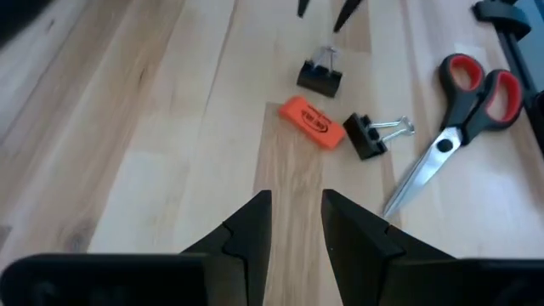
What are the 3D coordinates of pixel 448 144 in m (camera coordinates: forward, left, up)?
(0.210, -0.134, 0.009)

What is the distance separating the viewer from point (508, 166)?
0.708 feet

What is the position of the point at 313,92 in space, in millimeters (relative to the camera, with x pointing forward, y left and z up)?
(223, -32, 52)

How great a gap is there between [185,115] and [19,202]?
0.109 meters

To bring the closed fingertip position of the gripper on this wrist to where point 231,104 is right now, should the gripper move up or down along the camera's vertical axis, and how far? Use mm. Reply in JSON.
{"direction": "up", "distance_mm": 58}

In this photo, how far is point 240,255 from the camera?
0.058m

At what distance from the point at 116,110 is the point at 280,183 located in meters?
0.126

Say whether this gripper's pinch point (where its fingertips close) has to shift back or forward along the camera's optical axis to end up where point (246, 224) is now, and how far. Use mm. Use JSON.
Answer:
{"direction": "back", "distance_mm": 35}

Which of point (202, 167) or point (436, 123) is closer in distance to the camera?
point (202, 167)

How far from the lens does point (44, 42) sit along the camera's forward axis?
0.211 m

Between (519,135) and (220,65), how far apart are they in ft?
0.850

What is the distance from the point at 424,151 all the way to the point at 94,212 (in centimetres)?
23.1

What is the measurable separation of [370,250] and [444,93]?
0.765ft

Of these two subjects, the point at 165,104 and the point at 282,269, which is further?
the point at 165,104

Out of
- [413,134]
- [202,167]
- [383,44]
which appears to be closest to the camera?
[202,167]

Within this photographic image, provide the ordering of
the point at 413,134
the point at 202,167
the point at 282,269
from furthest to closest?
the point at 413,134 > the point at 202,167 > the point at 282,269

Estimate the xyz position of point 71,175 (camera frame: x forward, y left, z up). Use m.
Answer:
(0.169, 0.125, -0.012)

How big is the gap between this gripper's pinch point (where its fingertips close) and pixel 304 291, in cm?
7.5

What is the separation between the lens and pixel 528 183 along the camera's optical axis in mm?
210

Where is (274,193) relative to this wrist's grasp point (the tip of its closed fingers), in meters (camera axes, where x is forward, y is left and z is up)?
(0.071, 0.010, -0.006)

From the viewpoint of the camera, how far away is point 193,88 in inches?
8.25

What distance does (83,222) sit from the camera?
15.8 centimetres

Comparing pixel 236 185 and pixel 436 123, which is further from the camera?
pixel 436 123

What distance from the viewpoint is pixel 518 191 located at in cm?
20.6

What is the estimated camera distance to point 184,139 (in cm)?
19.0

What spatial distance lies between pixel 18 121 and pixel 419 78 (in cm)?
31.1

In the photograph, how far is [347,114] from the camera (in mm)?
217
